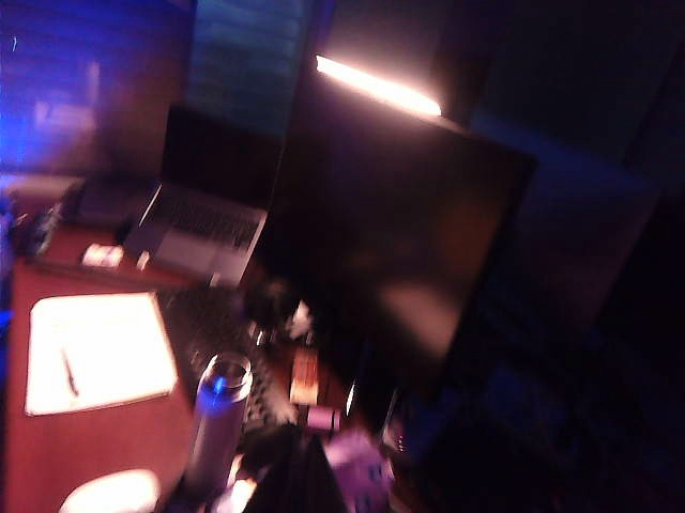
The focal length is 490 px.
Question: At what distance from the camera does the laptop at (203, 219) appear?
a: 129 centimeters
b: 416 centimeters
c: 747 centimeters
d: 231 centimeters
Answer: a

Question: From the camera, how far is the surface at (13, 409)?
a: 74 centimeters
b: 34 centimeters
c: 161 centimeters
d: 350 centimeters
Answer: a

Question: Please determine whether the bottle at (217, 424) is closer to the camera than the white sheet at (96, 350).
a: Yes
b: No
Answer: a

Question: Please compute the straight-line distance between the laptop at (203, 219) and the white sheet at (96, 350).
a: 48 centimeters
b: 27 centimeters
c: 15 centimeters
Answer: a

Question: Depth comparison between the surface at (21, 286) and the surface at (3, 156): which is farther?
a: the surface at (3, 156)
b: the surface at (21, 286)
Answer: a

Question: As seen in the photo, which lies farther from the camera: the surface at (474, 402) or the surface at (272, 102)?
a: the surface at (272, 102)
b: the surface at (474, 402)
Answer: a

